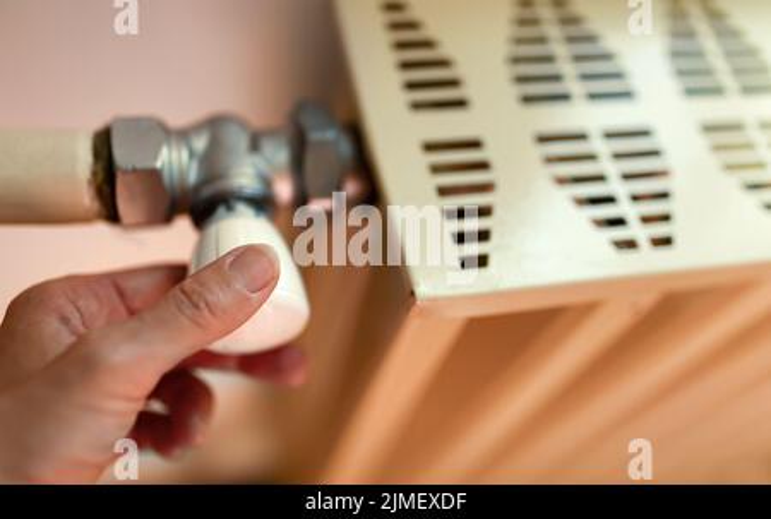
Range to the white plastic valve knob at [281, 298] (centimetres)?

About 35.6 cm

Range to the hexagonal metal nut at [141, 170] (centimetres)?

About 37.0 cm

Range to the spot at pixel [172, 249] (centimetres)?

About 46.3 cm

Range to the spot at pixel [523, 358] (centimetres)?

About 40.7 cm

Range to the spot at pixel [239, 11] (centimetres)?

About 42.0 cm

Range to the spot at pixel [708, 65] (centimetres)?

About 42.3 cm

